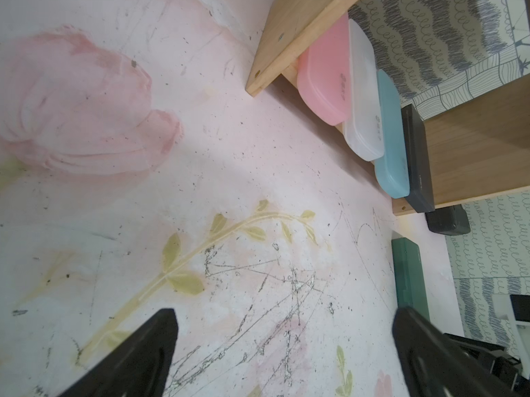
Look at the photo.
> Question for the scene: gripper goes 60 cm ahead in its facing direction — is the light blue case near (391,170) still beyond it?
No.
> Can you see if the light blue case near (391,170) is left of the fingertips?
No.
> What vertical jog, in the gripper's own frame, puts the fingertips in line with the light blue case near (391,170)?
3.3 cm down.
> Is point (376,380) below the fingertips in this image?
Yes.
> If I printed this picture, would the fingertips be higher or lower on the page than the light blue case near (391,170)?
Lower.
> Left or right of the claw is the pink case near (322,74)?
Right.
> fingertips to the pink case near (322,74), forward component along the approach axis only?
20.9 cm.
